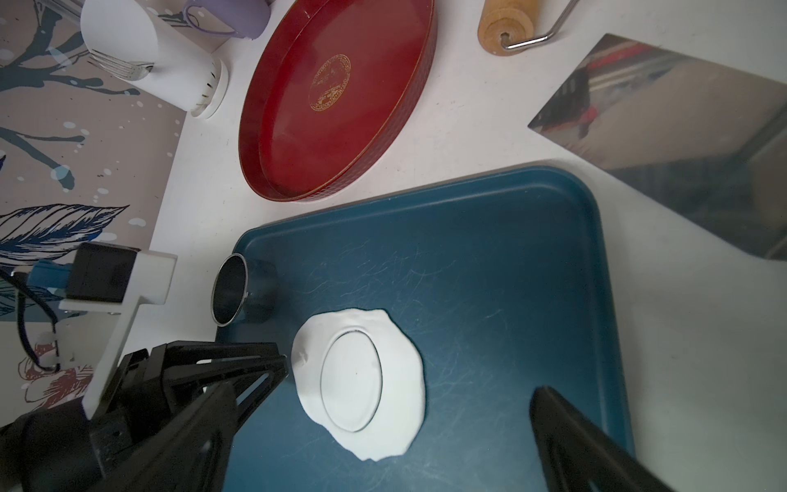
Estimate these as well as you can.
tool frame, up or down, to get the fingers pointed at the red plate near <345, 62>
up
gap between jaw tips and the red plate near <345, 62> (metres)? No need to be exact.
0.35
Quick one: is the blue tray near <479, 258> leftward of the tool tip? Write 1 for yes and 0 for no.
0
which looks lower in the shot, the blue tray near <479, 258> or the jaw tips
the jaw tips
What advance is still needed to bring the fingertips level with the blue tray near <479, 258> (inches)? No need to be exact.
4
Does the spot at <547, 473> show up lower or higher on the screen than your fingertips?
lower
